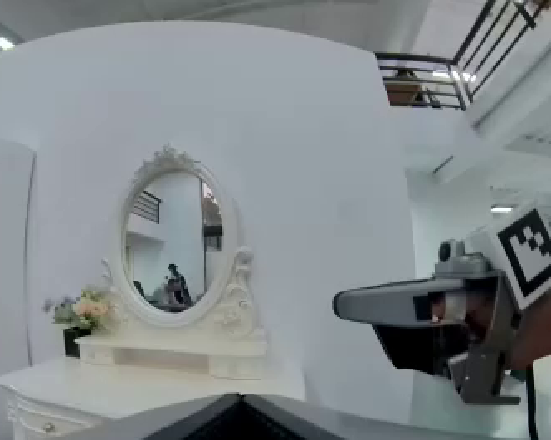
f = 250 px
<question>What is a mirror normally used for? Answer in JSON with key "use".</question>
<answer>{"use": "seeing your own reflection"}</answer>
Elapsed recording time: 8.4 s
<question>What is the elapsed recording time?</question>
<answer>The elapsed recording time is 8.4 s.</answer>
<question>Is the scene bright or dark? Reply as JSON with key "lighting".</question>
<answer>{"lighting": "bright"}</answer>
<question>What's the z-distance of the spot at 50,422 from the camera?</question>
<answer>385 millimeters</answer>
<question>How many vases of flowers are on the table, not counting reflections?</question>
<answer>Just one</answer>
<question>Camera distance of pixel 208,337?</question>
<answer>824 millimeters</answer>
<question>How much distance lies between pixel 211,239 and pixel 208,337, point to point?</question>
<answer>379 millimeters</answer>
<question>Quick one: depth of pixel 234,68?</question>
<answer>1128 millimeters</answer>
